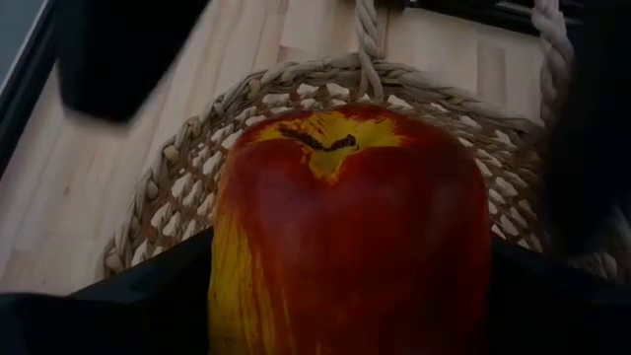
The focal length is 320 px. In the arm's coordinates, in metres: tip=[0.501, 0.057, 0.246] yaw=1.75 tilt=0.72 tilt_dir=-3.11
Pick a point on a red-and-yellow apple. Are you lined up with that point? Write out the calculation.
Red-and-yellow apple: at (351, 246)
Where the gripper would land if it went straight down: (347, 236)
Gap right in the picture ≈ -0.008 m
Gap up in the picture ≈ -0.011 m
Picture right, in the arm's axes = (cos(yaw), sin(yaw)) = (cos(1.75), sin(1.75)) = (-0.178, 0.984)
Picture up, in the arm's axes = (-sin(yaw), cos(yaw)) = (-0.984, -0.178)
Move = gap right × picture right + gap up × picture up = -0.008 × (-0.178, 0.984) + (-0.011) × (-0.984, -0.178) = (0.012, -0.006) m
New position = tip + move = (0.501, 0.057) + (0.012, -0.006) = (0.513, 0.051) m
Length of the move = √(0.012² + (-0.006)²) = 0.013 m
Lined up (within 0.02 m)? 0.013 < 0.02, so yes
